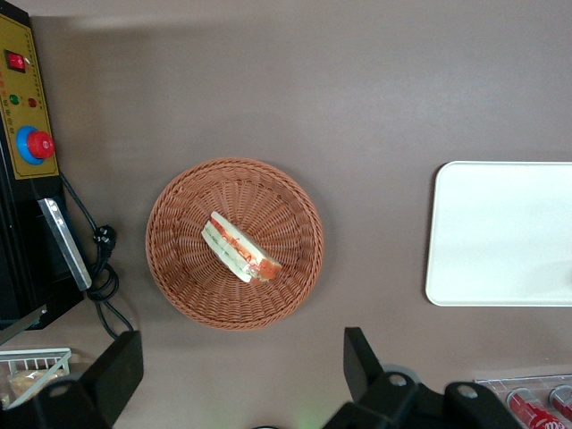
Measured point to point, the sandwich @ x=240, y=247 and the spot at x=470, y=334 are 471 millimetres apart.
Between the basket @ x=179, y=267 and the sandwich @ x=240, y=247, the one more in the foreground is the sandwich.
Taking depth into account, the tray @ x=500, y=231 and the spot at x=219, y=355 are 568 millimetres apart.
